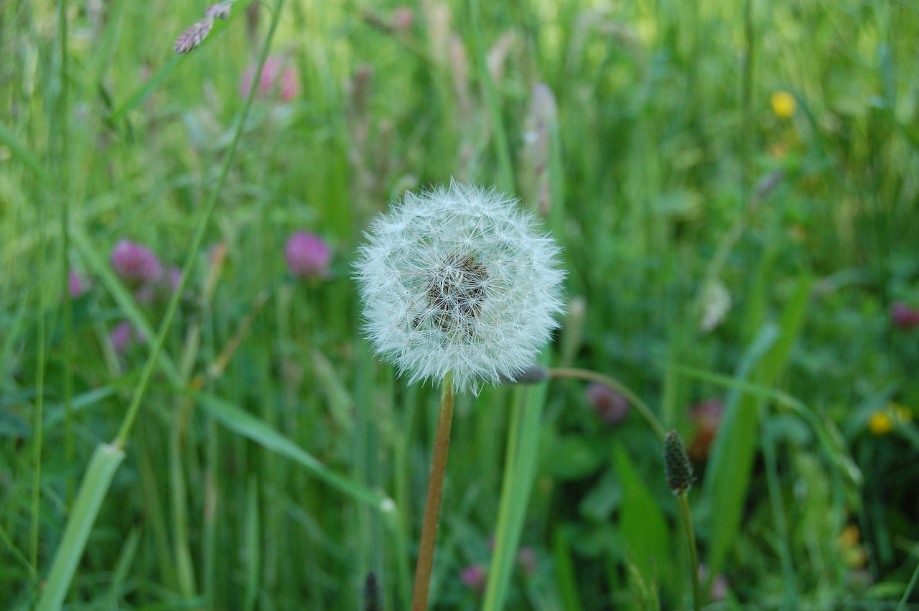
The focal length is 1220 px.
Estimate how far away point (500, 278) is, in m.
0.283
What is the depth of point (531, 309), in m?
0.282
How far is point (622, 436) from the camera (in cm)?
51.9
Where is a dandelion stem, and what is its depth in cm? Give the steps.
Position in the image: (434, 499)
Endpoints: (417, 609), (449, 374)
Size in the image = sqrt((449 - 417)^2 + (609 - 374)^2) = 237 px
Physical size ≈ 5.0 cm
Distance from the camera = focal length * physical size / size in the image = 1220 * 5.0 / 237 = 25.7 cm
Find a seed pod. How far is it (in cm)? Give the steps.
Position in the image: (676, 463)
Endpoints: (672, 430), (682, 492)
Size in the image = sqrt((682 - 672)^2 + (492 - 430)^2) = 63 px
Physical size ≈ 1.5 cm
Distance from the camera = focal length * physical size / size in the image = 1220 * 1.5 / 63 = 29.0 cm
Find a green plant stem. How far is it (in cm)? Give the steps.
Position in the image: (617, 388)
Endpoints: (550, 368), (666, 432)
Size in the image = sqrt((666 - 550)^2 + (432 - 368)^2) = 132 px
Physical size ≈ 3.3 cm
Distance from the camera = focal length * physical size / size in the image = 1220 * 3.3 / 132 = 30.5 cm
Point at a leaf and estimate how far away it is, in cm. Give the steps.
Position in the image: (643, 524)
Endpoints: (619, 445), (660, 579)
Size in the image = sqrt((660 - 619)^2 + (579 - 445)^2) = 140 px
Physical size ≈ 4.5 cm
Distance from the camera = focal length * physical size / size in the image = 1220 * 4.5 / 140 = 39.2 cm
